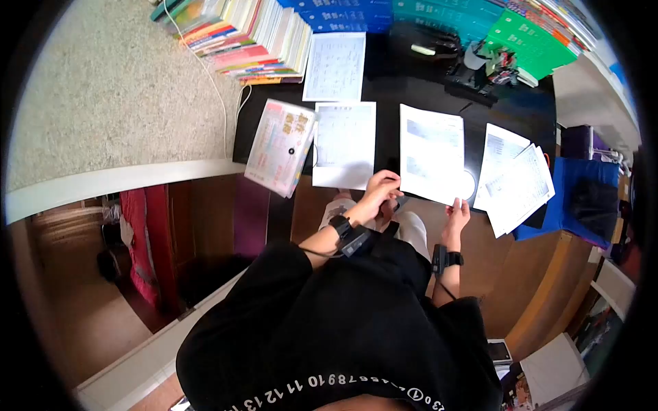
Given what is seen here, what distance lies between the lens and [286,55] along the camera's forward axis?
53.7cm

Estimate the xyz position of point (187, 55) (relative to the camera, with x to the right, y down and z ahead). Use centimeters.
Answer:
(-45.4, -46.9, 45.0)

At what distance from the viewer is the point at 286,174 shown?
0.75 m

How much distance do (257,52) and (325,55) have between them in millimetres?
262

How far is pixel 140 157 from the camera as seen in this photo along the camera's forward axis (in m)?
0.43

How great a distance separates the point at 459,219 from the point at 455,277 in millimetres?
156

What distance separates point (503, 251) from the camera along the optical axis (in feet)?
3.74

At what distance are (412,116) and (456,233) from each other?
36.7 cm

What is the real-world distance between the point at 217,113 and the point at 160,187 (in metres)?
1.45

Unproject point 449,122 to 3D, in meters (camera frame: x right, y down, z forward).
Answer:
(0.392, -0.242, 0.552)

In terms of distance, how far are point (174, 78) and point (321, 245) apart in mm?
664

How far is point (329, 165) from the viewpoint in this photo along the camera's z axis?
28.39 inches

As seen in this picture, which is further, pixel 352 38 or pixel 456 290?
pixel 352 38

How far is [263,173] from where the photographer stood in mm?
782

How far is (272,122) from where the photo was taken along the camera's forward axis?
2.415 feet

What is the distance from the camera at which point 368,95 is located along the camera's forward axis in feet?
3.94

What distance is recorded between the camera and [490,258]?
46.74 inches

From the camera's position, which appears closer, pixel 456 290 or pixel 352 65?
pixel 456 290

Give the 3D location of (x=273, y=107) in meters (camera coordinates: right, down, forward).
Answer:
(-0.198, -0.344, 0.721)

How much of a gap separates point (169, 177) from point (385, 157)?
1.21 meters
